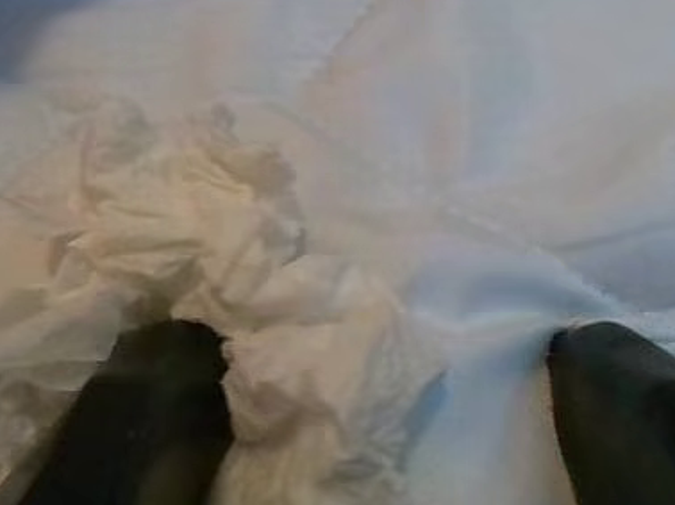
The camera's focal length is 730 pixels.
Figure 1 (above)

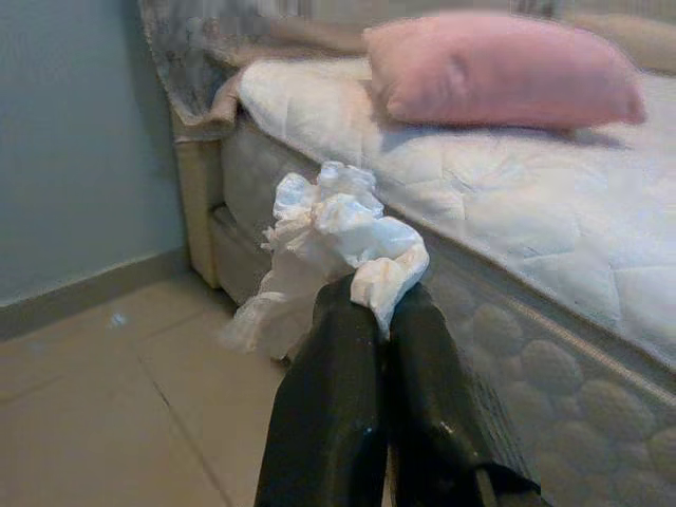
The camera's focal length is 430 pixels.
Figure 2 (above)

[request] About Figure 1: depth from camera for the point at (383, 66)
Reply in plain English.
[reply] Looking through the camera, the point at (383, 66) is about 12.1 centimetres away.
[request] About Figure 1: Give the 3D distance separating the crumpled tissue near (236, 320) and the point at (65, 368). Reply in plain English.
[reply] The Euclidean distance from the crumpled tissue near (236, 320) to the point at (65, 368) measures 2.2 centimetres.
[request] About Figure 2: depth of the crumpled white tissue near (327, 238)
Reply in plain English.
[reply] Looking through the camera, the crumpled white tissue near (327, 238) is about 9.6 centimetres away.
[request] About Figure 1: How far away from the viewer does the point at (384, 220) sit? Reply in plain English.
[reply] The camera sees the point at (384, 220) at a depth of 10.8 centimetres.
